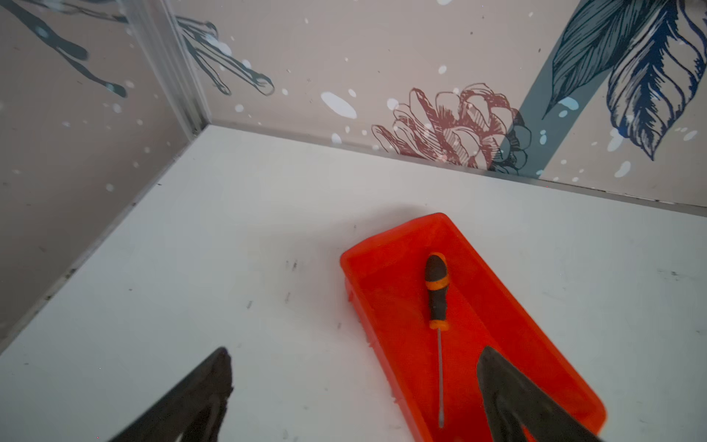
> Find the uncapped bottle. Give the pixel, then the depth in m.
I can't spot any uncapped bottle.
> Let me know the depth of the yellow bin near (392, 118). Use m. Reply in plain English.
There isn't a yellow bin in this view.
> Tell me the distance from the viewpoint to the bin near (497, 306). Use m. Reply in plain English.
The z-distance from the camera to the bin near (497, 306) is 0.242 m.
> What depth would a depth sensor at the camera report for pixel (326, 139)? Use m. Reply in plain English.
The distance from the camera to pixel (326, 139) is 0.470 m.
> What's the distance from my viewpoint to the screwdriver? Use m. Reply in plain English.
From where the picture was taken, the screwdriver is about 0.265 m away.
